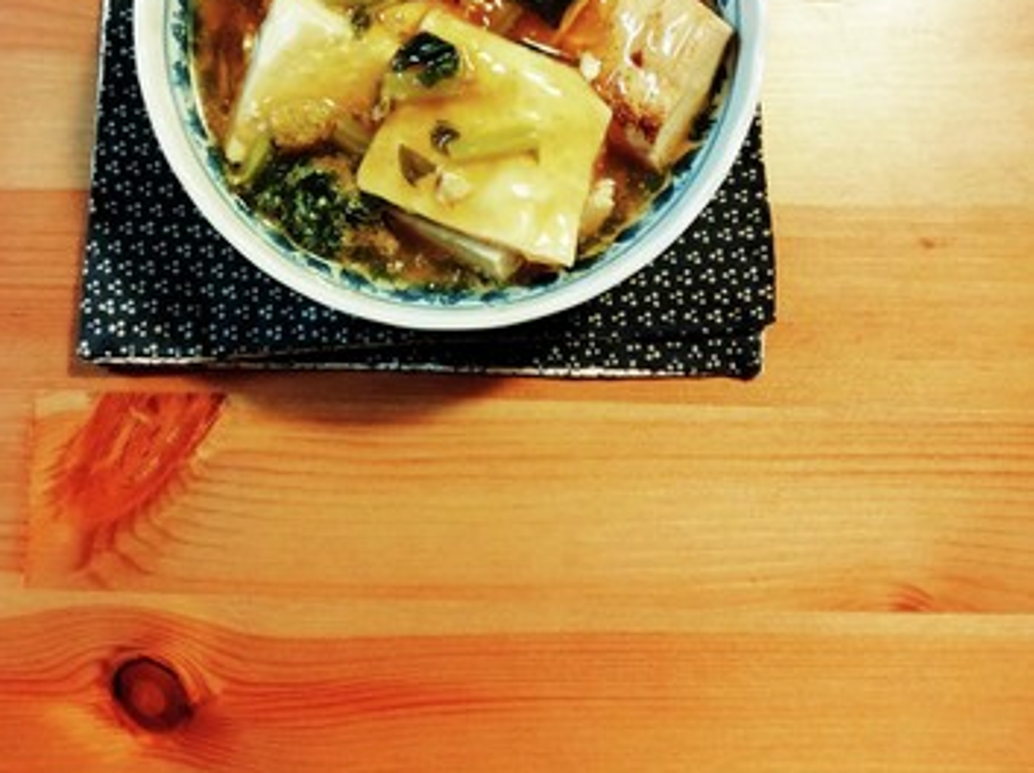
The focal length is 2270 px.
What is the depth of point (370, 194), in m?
0.58
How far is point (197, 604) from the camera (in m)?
0.61
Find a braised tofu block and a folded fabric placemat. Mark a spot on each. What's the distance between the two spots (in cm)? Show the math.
Braised tofu block: at (487, 139), depth ≈ 56.7 cm
Folded fabric placemat: at (276, 326), depth ≈ 61.0 cm
Gap in the image plane ≈ 7.6 cm
Depth gap = 61.0 − 56.7 = 4.3 cm
Total distance = √(gap in the image plane² + depth gap²) = √(7.6² + 4.3²) = 8.7 cm
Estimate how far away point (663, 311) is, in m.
0.61
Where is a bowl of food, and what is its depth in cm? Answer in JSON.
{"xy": [452, 19], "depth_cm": 57.4}
